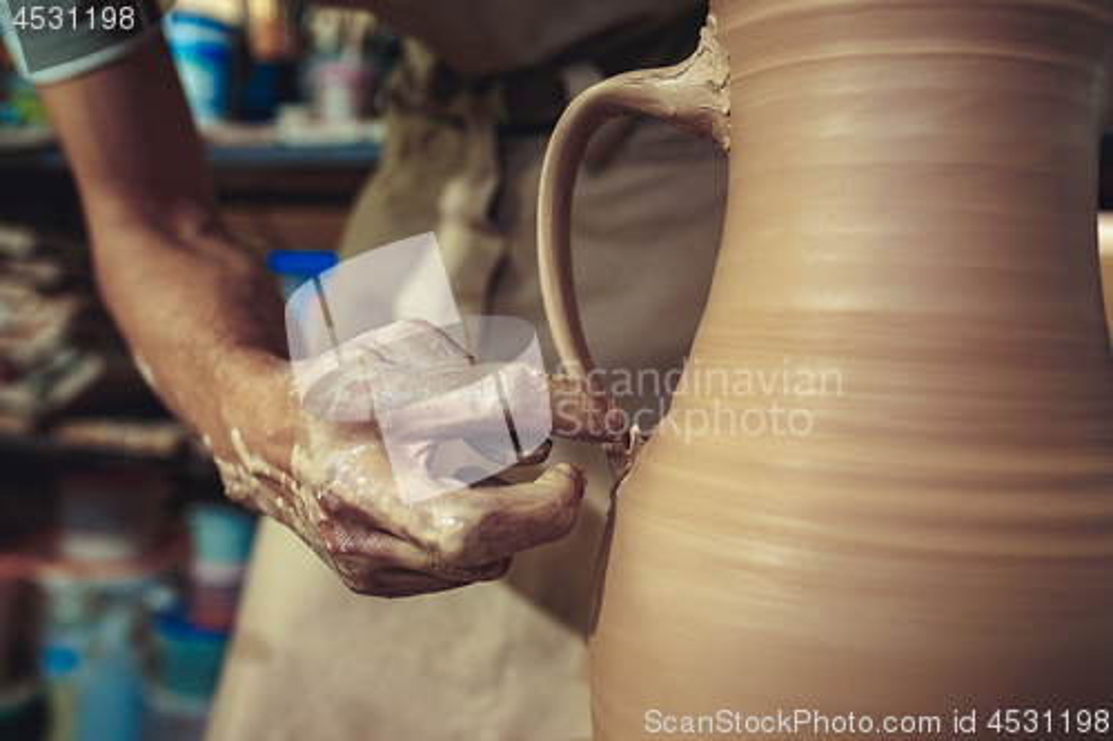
Operator: How far is the clay jug handle @ (568, 147) away from pixel (786, 599)? No need to be exact.
Robot: 224 millimeters
Operator: How far is pixel (887, 107) away from pixel (359, 412)? No need to be exact.
Robot: 238 millimeters
Operator: Can you tell how far the clay jug handle @ (568, 147) is from the camera? No need to be exact.
Robot: 448 millimeters
Operator: Give the depth of pixel (1080, 415) relative to the camera. No need to be exact.
Robot: 358 millimeters
Operator: How far from the camera would you say pixel (359, 412) is? No need to be exact.
Robot: 400 millimeters
Operator: Pixel (786, 599) is less than 230 millimeters from camera, true?
Robot: No
Operator: What's the z-distance of pixel (887, 107) from the camera? No need to be exact.
Robot: 362 millimeters
